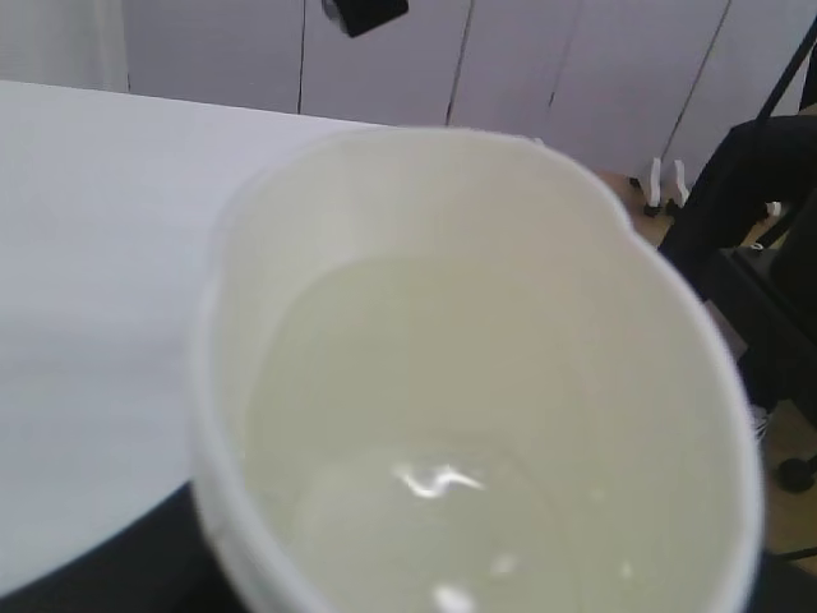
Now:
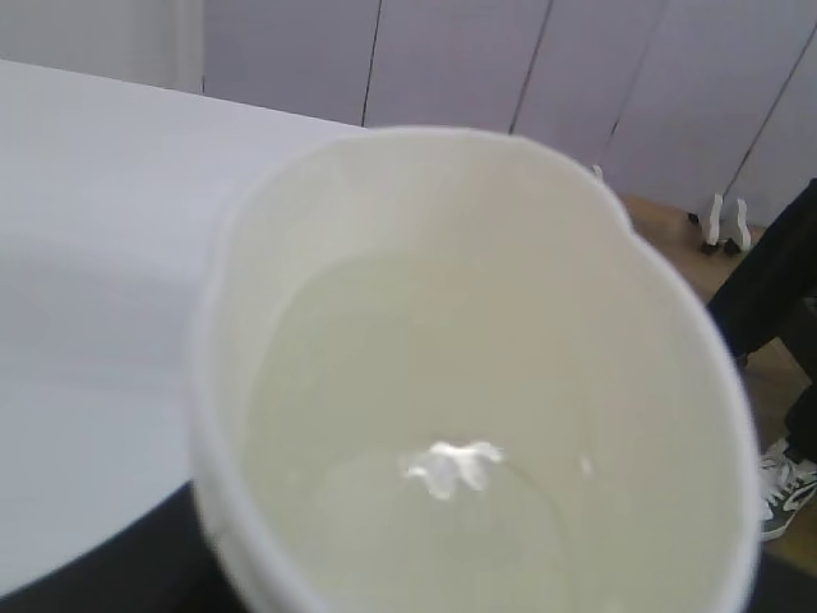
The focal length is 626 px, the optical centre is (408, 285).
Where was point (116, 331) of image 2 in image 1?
[27, 346]
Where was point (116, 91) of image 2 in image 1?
[20, 96]
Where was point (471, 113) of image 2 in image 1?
[409, 94]
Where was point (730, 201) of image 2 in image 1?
[668, 163]
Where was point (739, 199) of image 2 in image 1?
[677, 161]
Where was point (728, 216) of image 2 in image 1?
[667, 178]
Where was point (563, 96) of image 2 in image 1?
[498, 71]
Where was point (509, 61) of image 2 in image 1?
[442, 40]
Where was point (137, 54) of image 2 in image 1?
[54, 56]
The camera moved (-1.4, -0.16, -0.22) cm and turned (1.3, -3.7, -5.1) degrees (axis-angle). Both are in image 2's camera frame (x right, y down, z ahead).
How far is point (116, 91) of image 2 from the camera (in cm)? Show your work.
In image 1: (20, 96)
Lens distortion: small
With the camera's turn undone = (20, 96) rotated by (-1.3, 3.7, 5.1) degrees = (93, 87)
Disparity in x = 93 - 116 = -23 px
Pixels from centre = 93 - 408 = -315 px
Depth = (focal length · move right - pixels from centre · move ahead) / disparity = (626 · (-1.4) - (-315) · (-0.22)) / (-23) = (-876.4 - 69.3) / (-23) = -945.7 / (-23) = 41.1 cm
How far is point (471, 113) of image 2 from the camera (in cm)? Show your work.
In image 1: (409, 94)
Lens distortion: small
With the camera's turn undone = (409, 94) rotated by (-1.3, 3.7, 5.1) degrees = (466, 111)
Disparity in x = 466 - 471 = -5 px, too small to triangulate
Estimated depth ≈ 169.0 cm
